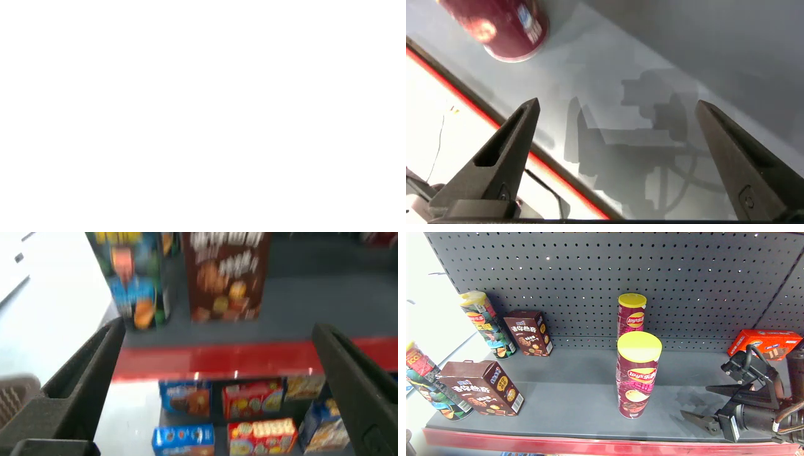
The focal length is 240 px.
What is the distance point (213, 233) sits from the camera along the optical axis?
0.24 metres

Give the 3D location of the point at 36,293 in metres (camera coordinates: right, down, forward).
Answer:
(-1.404, -0.433, 2.048)

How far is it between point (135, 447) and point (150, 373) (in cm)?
99.2

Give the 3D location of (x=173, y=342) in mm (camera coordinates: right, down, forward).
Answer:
(-33, -1, 301)

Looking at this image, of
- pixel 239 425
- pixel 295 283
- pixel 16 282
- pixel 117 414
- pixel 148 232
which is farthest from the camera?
pixel 16 282

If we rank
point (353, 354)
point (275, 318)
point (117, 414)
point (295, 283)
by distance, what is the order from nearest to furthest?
point (353, 354) < point (275, 318) < point (295, 283) < point (117, 414)

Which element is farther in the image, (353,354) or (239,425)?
(239,425)

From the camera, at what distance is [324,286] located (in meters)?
0.36

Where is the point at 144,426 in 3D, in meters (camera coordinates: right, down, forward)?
(-0.275, 0.419, 1.220)

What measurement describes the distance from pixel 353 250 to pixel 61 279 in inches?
93.33

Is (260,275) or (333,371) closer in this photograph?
(333,371)

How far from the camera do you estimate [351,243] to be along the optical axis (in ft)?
1.50

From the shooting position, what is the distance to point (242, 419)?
0.67 m

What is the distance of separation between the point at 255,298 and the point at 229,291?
0.03 metres

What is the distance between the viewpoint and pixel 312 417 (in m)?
0.53

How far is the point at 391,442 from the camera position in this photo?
2.77 inches

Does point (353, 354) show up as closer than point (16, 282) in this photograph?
Yes

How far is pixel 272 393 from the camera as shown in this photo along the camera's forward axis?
617mm

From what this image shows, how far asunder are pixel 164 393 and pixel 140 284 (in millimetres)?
421

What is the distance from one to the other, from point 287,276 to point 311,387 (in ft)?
1.29

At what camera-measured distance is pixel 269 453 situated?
578mm

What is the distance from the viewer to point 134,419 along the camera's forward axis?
125.0 centimetres

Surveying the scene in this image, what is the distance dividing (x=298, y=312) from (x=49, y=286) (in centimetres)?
234.7
